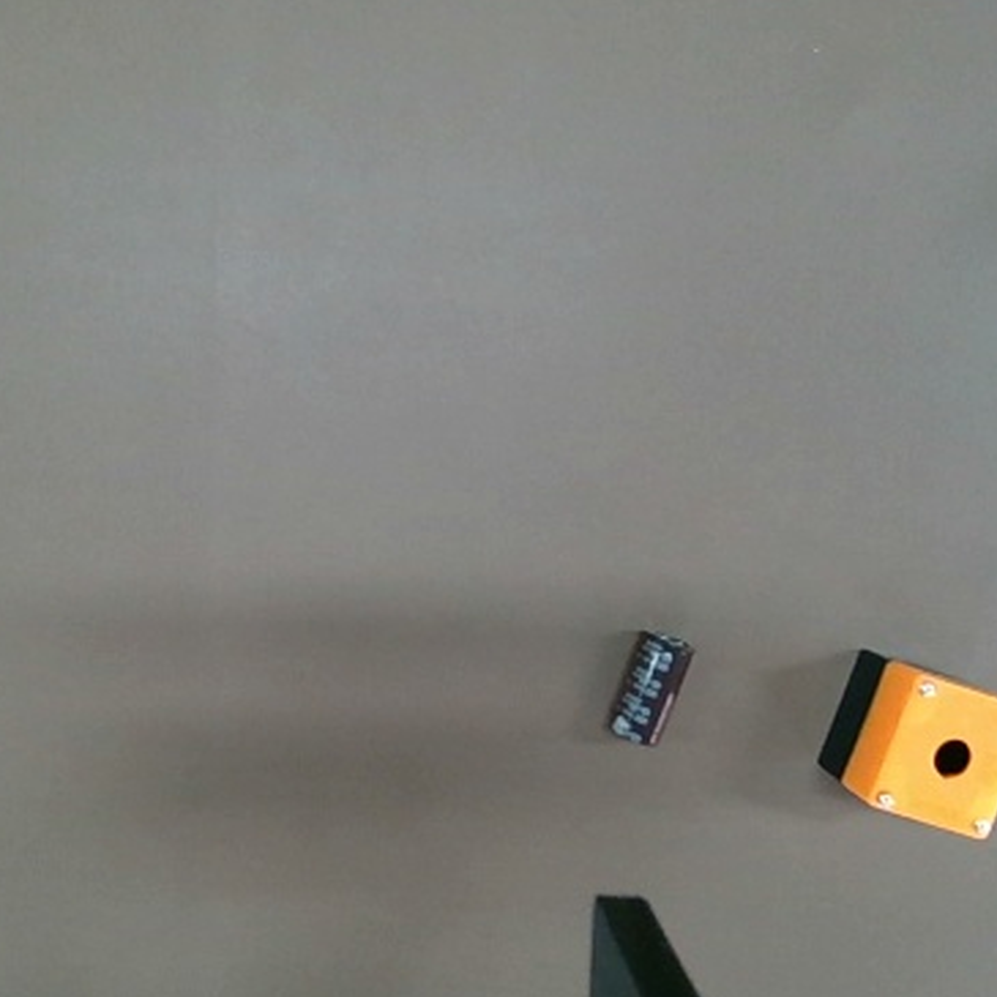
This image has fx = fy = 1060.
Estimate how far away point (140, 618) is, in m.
0.612
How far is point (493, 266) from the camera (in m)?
0.590
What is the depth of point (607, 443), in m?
0.606
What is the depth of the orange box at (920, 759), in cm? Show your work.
True span ≈ 8.0 cm
Edge pixels: (901, 815), (949, 678)
Span in the image = √((949 - 901)² + (815 - 678)²) = 145 px
Distance from the camera = focal length × true span / span in the image = 1060 × 8.0 / 145 = 58.5 cm
